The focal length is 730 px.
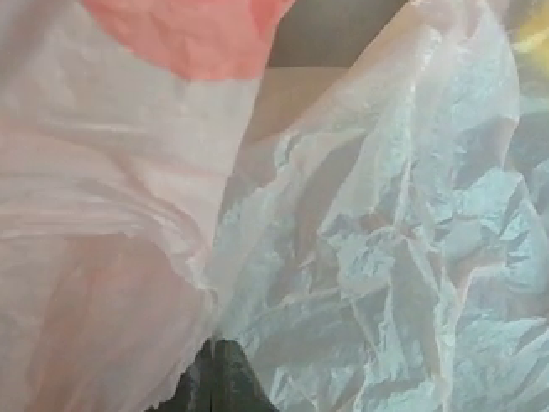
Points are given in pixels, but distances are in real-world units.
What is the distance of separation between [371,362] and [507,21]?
9.1 centimetres

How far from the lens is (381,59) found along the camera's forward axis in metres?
0.17

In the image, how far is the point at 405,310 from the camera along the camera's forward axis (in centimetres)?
17.4

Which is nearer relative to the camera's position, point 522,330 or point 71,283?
point 71,283

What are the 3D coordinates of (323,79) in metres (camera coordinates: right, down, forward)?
(0.011, -0.029, 0.176)

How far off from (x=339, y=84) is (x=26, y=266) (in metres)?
0.08

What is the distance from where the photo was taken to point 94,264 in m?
0.15

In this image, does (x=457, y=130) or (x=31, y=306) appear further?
(x=457, y=130)

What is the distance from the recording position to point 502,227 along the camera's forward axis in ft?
0.60

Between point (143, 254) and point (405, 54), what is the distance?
77 millimetres

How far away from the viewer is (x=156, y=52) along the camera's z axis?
166 mm

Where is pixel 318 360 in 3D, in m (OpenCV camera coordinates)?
(0.010, 0.036, 0.166)

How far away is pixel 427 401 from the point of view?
175mm

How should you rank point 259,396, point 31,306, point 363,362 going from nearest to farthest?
point 259,396, point 31,306, point 363,362

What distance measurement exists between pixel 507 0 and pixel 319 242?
0.08 m

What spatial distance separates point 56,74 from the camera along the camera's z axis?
16.5 centimetres

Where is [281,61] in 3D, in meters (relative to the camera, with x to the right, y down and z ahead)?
(0.001, -0.035, 0.184)

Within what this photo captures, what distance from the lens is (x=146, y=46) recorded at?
0.17 metres

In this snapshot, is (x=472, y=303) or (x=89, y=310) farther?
(x=472, y=303)

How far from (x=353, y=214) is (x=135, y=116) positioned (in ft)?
0.18

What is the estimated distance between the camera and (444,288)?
17.7cm

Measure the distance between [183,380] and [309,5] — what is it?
0.352 ft

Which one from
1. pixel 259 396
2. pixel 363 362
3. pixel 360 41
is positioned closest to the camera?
pixel 259 396
